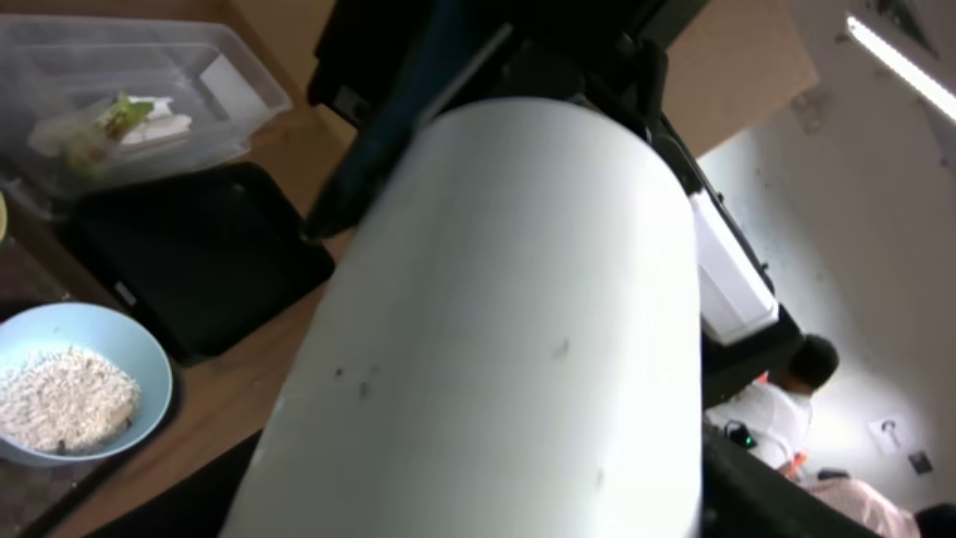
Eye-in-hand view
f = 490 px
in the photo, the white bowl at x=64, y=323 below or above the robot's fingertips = above
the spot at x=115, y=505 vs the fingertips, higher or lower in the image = lower
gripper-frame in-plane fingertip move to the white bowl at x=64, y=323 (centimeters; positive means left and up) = (31.9, -12.7)
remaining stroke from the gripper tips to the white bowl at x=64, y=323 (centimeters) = 24.1
